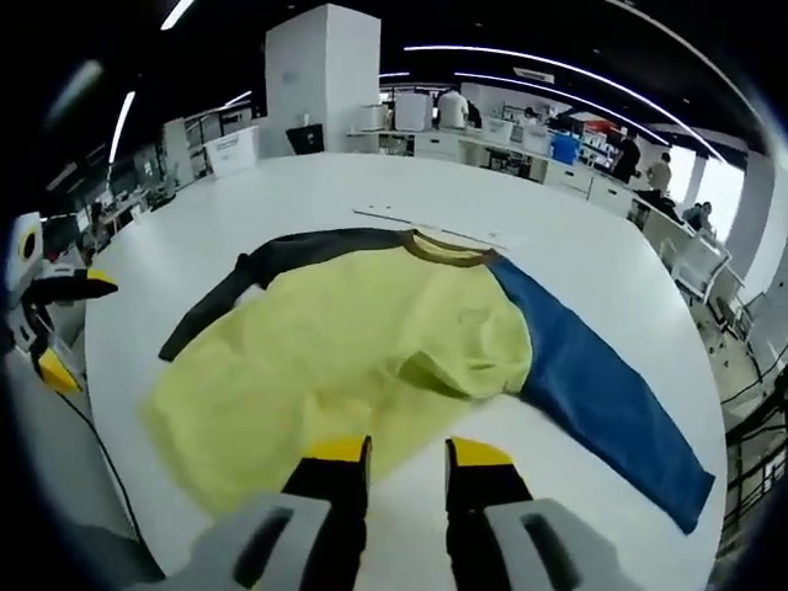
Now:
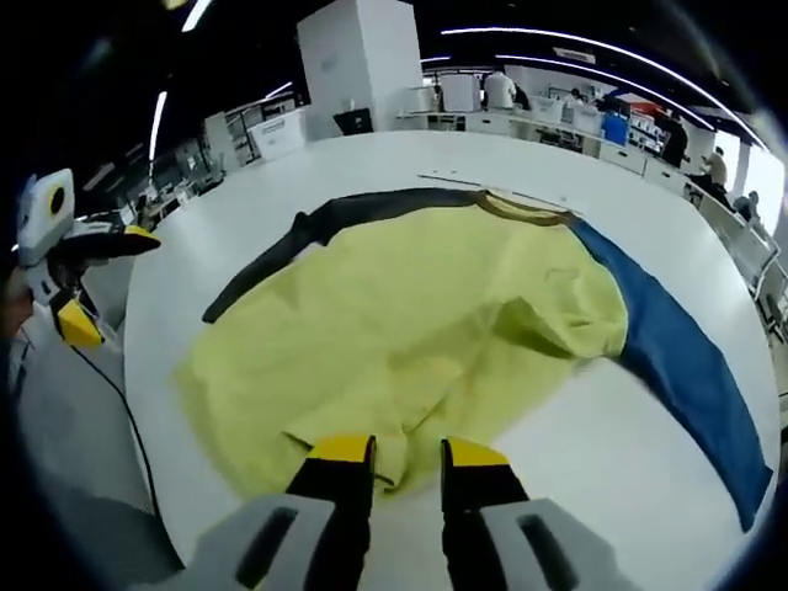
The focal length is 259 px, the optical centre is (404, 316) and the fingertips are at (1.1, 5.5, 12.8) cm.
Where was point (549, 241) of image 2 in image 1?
[467, 283]
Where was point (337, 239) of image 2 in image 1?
[274, 285]
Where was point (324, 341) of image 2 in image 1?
[264, 384]
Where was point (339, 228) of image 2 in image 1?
[276, 273]
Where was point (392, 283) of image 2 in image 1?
[319, 331]
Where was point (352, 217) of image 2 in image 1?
[289, 260]
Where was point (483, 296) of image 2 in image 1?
[398, 340]
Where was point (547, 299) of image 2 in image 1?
[455, 343]
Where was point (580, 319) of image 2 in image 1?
[482, 362]
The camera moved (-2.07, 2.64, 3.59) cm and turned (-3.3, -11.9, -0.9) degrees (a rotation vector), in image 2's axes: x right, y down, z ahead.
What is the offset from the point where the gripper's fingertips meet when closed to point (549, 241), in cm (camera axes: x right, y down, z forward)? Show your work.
Match in image 1: (467, 283)
Lens distortion: too large to triangulate
Estimated depth ≈ 23.3 cm
Right of the camera ≈ 15.2 cm
Down from the camera ≈ -7.8 cm
From the fingertips = (right, down, depth) - fingertips = (15.2, -7.8, 23.3) - (1.1, 5.5, 12.8) = (14.1, -13.3, 10.5) cm
Between the fingers? no
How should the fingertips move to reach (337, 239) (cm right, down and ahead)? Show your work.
Match in image 1: (274, 285)
Lens distortion: small
Corrected for the turn = (274, 285) rotated by (3.3, 11.9, 0.9) degrees = (336, 271)
Parallax in y = 271 - 239 = 32 px
Pixels from centre = 271 - 316 = -45 px
Depth = (focal length * move down - pixels from centre * move ahead) / parallax = (259 * 2.64 - (-45) * 3.59) / 32 = (683.76 - (-161.55)) / 32 = 845.31 / 32 = 26.4 cm
Right of the camera ≈ -7.1 cm
Down from the camera ≈ -8.3 cm
From the fingertips = (right, down, depth) - fingertips = (-7.1, -8.3, 26.4) - (1.1, 5.5, 12.8) = (-8.2, -13.8, 13.6) cm
Between the fingers? no
